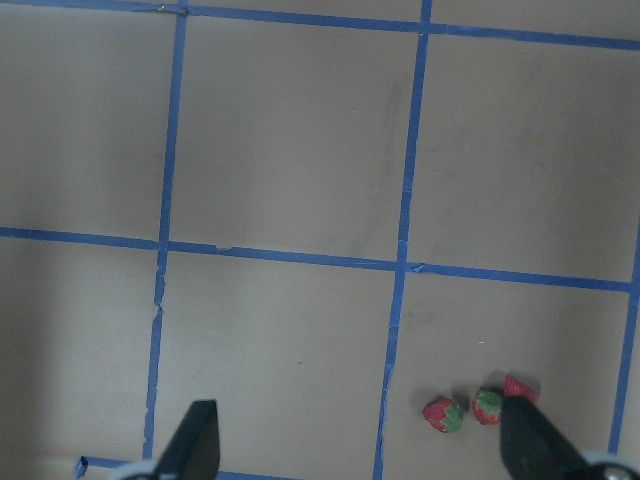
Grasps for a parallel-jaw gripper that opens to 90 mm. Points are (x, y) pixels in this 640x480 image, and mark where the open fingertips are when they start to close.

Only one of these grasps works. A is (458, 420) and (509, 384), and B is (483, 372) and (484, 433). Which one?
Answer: B

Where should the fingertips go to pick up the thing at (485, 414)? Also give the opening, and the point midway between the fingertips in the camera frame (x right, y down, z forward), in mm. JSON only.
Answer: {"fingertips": [[473, 434], [488, 371]], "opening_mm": 66, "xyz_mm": [161, 163, 468]}

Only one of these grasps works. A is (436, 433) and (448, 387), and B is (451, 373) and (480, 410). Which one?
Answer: A

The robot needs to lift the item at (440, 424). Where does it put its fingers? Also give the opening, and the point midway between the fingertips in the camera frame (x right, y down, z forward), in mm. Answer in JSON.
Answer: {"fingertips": [[436, 387], [445, 433]], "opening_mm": 49, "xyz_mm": [121, 171, 469]}

